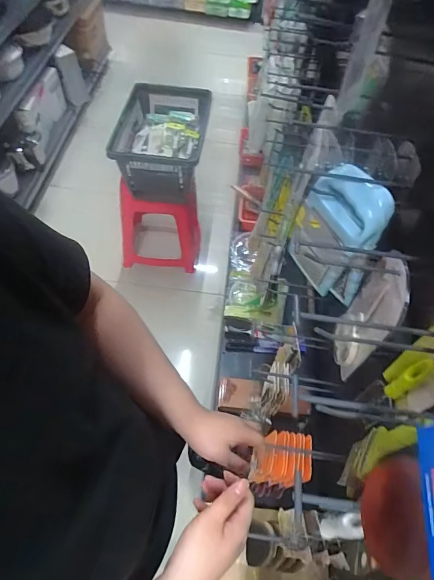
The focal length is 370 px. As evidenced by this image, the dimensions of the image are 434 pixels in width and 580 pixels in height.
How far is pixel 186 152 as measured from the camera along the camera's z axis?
139.5 cm

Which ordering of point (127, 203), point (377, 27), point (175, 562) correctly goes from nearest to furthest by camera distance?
point (175, 562), point (377, 27), point (127, 203)

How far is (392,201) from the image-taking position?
54.9 cm

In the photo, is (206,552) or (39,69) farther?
(39,69)

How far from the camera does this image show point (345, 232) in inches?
23.37

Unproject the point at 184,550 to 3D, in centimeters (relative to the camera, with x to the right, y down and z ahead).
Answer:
(-3.3, 27.1, 38.8)

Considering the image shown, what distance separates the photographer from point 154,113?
1485 millimetres

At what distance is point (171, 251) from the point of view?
177.7cm

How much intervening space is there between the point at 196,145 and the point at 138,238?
1.888 feet

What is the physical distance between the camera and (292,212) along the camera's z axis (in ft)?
2.369

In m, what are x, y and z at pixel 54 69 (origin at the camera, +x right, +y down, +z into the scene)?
(-0.803, -1.084, 1.842)

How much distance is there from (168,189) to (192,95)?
0.373m

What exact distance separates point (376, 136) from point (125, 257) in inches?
48.81

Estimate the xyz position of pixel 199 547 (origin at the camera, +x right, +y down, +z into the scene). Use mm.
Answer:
(-18, 269, 390)

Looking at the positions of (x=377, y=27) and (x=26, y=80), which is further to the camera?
(x=26, y=80)

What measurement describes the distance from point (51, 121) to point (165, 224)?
82.7cm

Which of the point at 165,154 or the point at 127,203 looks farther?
the point at 127,203

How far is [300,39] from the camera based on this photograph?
1.403 m

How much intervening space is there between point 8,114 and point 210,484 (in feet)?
6.114

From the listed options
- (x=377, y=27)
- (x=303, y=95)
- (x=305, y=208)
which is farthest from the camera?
(x=303, y=95)

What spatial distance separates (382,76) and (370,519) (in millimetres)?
812

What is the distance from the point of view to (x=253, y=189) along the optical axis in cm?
183.0

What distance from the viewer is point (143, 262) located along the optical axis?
1718 millimetres
